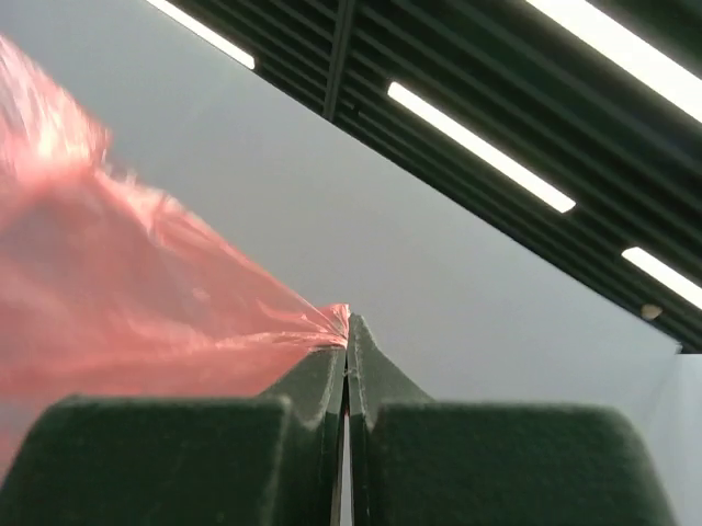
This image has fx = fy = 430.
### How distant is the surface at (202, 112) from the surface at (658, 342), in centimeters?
Estimated: 77.3 cm.

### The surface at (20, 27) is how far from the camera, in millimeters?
616 mm.

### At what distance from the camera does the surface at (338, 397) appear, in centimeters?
It's about 7.9 cm away.

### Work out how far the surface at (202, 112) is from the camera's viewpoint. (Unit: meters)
It's 0.639 m away.

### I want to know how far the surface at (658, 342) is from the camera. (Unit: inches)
Approximately 25.6 in.

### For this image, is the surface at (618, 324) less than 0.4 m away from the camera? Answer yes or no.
No

